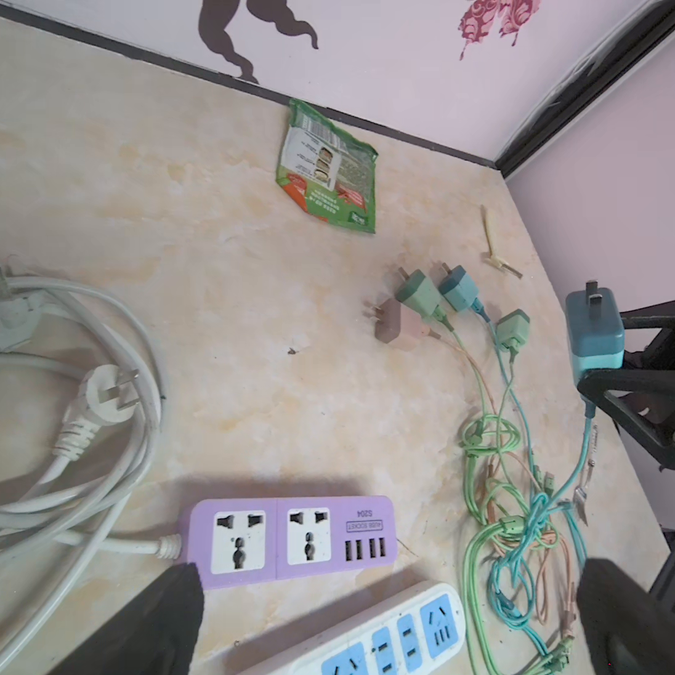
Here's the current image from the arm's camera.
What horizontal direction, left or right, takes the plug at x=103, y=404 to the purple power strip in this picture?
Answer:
right
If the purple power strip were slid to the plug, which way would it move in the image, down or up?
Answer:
up
